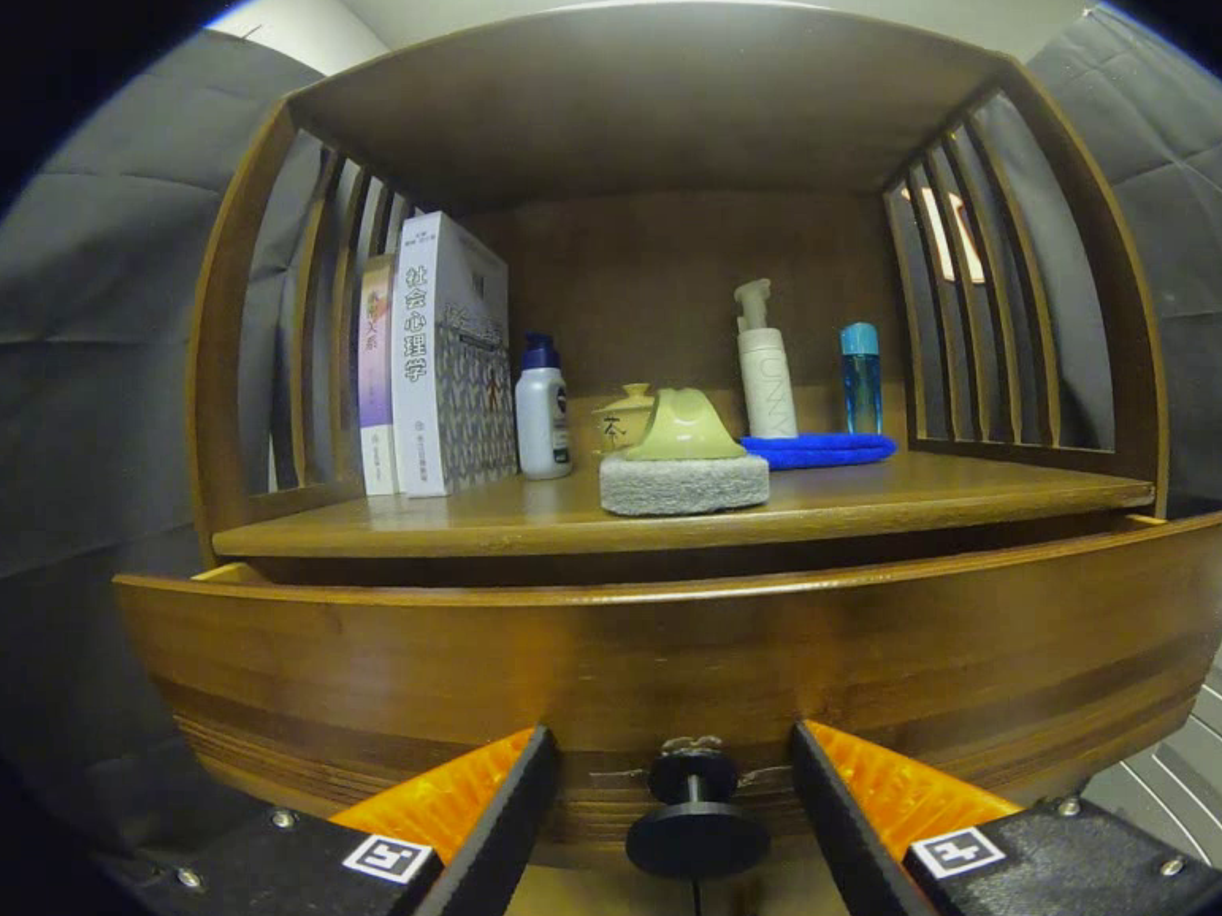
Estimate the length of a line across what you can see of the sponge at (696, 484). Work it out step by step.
Physical span ≈ 7.0 cm
Edges: (599, 484), (767, 484)
Span in pixels = 767 − 599 = 168 px
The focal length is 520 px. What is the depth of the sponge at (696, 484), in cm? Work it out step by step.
Depth = focal length × physical span / span in pixels = 520 × 7.0 / 168 = 21.7 cm
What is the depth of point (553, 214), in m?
0.498
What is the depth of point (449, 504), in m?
0.295
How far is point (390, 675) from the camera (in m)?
0.143
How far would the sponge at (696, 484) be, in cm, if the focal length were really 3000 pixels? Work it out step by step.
Depth = focal length × physical span / span in pixels = 3000 × 7.0 / 168 = 125.0 cm
